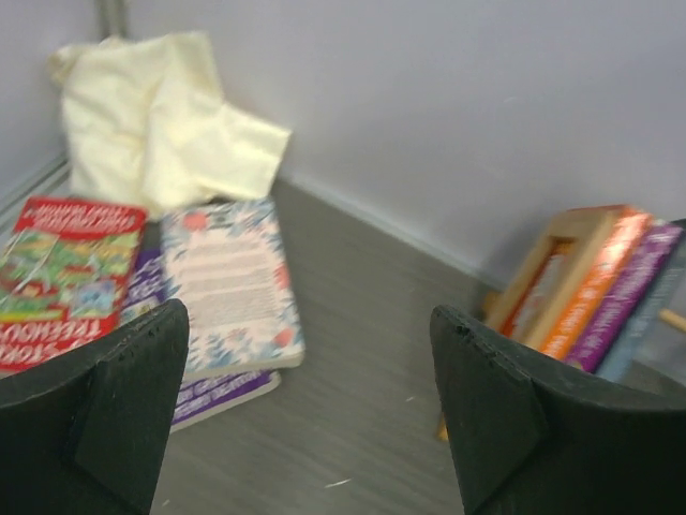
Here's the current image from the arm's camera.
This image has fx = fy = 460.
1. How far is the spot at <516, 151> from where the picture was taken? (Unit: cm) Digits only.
53.2
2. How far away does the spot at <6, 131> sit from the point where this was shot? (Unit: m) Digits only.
0.518
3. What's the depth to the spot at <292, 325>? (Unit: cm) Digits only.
46.4
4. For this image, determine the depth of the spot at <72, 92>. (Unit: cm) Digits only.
53.7
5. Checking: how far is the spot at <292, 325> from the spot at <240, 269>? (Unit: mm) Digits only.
84
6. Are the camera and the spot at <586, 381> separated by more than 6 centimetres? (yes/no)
Yes.
